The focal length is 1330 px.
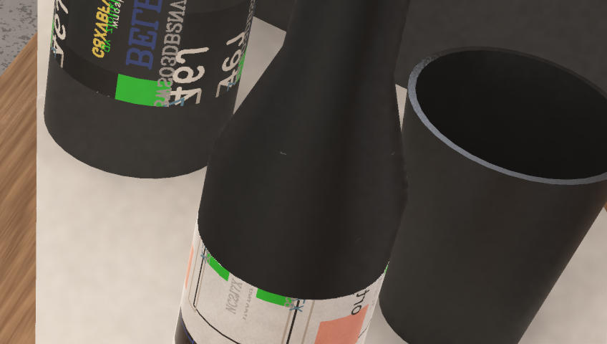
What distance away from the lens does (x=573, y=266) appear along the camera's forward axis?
1.999 ft

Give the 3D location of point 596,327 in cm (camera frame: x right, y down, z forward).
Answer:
(12.8, 6.8, 57.8)

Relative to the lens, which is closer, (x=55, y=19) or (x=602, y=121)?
(x=602, y=121)

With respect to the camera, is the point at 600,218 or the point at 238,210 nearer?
the point at 238,210

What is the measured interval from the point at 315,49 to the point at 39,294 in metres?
0.221

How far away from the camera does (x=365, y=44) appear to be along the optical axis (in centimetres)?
34.7

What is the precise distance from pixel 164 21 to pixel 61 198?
92 millimetres

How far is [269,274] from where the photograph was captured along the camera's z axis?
0.377 m

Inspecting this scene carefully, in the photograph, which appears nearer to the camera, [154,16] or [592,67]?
[154,16]

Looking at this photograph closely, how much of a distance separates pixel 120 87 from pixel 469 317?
0.178 metres

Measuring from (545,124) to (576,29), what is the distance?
0.107 m

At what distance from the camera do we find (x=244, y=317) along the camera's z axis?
389mm

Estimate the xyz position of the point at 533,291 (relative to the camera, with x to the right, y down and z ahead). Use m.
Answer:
(0.090, 0.047, 0.518)

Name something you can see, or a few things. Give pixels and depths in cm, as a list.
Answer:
- cup (482, 212): 48.5 cm

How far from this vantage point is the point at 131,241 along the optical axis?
0.562 metres

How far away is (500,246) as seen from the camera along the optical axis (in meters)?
0.494

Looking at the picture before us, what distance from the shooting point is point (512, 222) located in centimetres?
48.4

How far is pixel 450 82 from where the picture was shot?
0.538 meters
